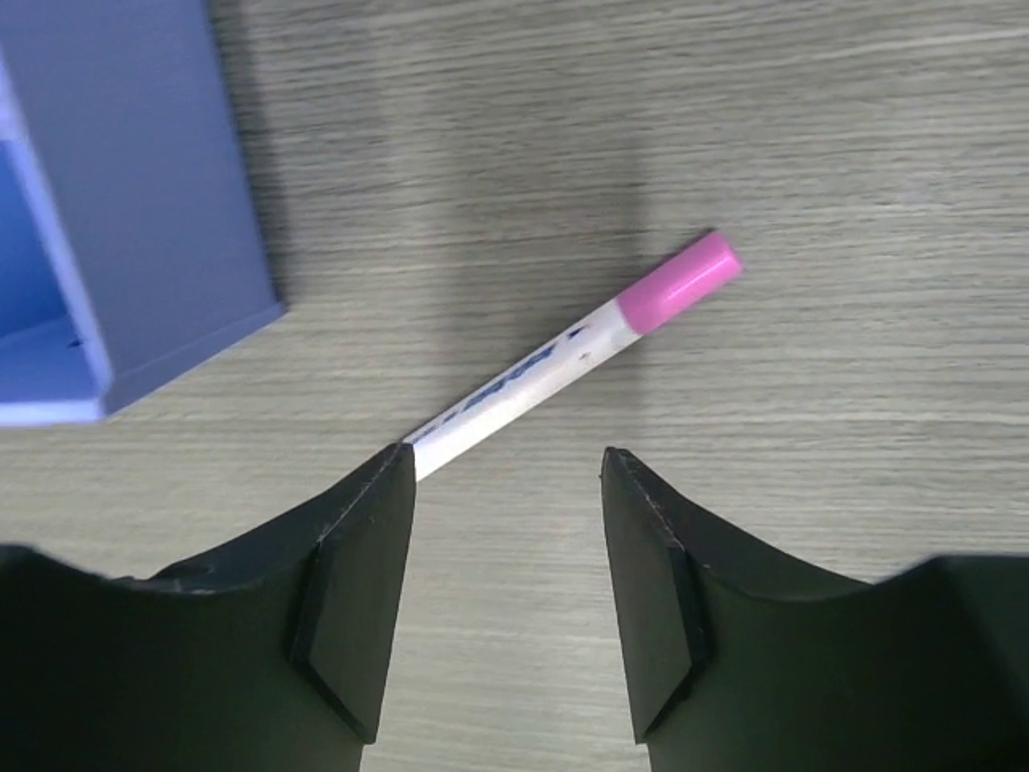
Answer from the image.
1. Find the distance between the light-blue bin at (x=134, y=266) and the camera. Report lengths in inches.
5.0 in.
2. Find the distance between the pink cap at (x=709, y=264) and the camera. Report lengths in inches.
6.0 in.
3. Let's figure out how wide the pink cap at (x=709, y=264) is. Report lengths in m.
0.012 m.
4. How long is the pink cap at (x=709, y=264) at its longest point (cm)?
3.0 cm.
